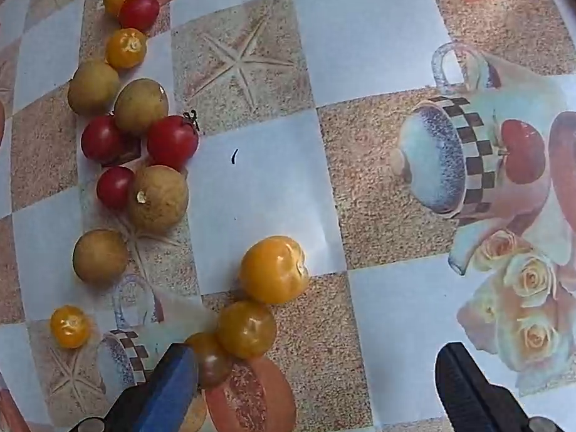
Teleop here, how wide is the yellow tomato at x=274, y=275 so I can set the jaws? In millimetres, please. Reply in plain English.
The width of the yellow tomato at x=274, y=275 is 23mm.
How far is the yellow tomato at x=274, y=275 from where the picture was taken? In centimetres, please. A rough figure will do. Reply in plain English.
Looking through the camera, the yellow tomato at x=274, y=275 is about 13cm away.
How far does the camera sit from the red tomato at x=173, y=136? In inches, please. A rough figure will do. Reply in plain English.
The z-distance from the camera to the red tomato at x=173, y=136 is 6in.
